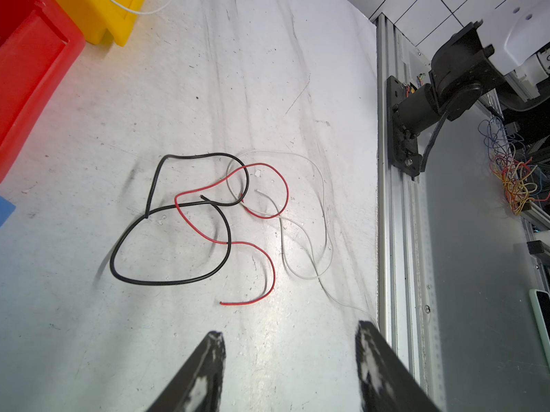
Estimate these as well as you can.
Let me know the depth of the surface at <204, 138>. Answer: About 230 mm.
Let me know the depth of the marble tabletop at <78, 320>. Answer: About 151 mm.
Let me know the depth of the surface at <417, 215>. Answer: About 373 mm.
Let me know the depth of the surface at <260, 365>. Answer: About 197 mm.
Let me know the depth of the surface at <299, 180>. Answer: About 274 mm.
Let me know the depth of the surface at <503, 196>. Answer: About 585 mm.
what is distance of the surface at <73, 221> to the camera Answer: About 164 mm.
